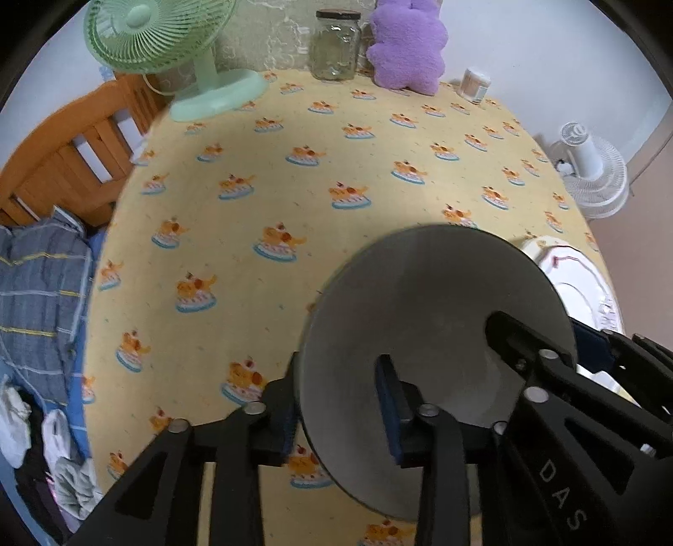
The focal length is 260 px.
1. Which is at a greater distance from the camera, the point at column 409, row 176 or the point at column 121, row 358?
The point at column 409, row 176.
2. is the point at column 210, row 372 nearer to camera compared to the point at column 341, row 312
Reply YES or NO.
NO.
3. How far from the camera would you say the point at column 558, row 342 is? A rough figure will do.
4 inches.
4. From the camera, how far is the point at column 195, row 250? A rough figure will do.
8 inches.
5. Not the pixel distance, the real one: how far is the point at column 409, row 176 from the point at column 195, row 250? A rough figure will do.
9 inches.
